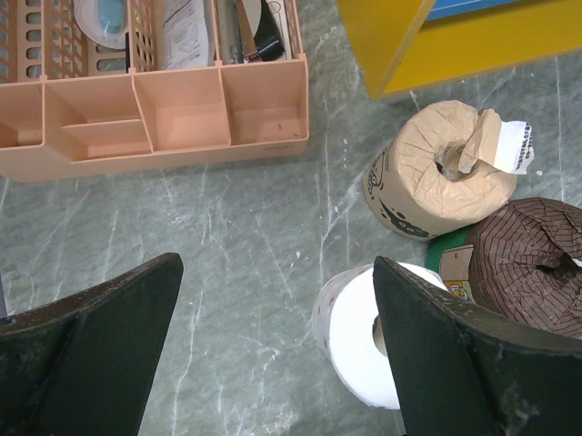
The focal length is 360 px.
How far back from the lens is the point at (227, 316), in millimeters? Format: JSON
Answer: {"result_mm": 379}
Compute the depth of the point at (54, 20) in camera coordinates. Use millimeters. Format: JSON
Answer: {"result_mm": 365}
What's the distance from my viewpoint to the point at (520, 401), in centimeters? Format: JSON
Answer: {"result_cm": 6.2}
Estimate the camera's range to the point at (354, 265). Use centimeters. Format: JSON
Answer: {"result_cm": 39.6}
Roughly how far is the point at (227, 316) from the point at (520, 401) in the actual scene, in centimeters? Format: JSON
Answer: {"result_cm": 34.3}
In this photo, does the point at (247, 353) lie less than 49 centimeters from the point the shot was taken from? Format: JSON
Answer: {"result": true}
